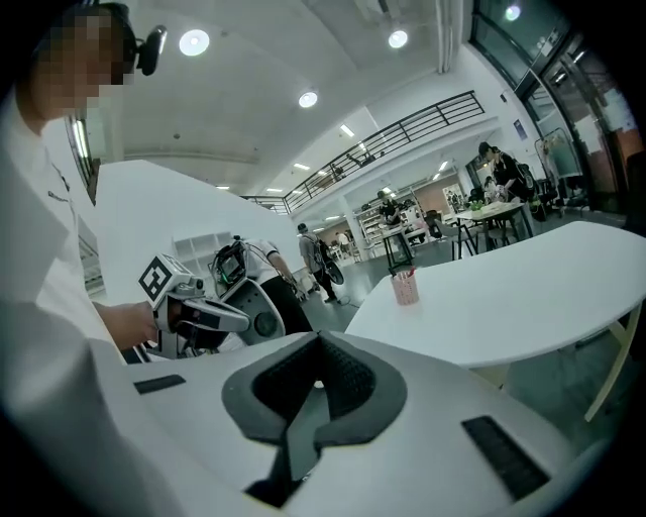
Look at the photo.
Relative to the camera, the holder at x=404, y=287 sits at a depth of 0.48 m.
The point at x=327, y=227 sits 5.95 m from the camera.
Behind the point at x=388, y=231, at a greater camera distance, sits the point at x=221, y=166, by 1.96 m.
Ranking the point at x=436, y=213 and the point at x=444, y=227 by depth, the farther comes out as the point at x=436, y=213.
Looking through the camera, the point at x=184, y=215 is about 1.87 m away.
